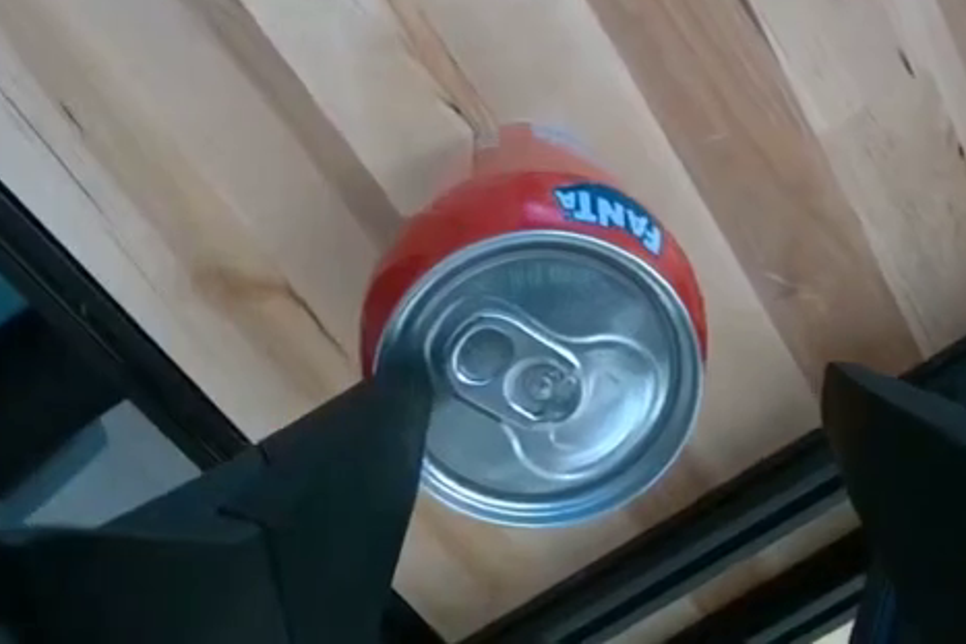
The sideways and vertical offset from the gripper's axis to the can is 1.7 cm to the left and 1.5 cm up.
